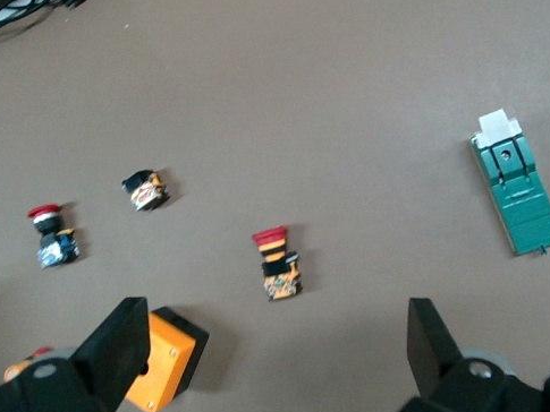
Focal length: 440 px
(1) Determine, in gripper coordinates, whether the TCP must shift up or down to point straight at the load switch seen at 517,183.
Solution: up
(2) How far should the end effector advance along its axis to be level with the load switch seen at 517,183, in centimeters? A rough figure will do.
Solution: about 24 cm
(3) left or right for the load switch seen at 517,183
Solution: right
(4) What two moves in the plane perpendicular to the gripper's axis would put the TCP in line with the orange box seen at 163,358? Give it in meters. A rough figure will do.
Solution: 0.15 m left and 0.17 m down
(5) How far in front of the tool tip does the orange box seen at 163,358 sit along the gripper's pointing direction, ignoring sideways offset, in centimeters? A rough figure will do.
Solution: about 28 cm
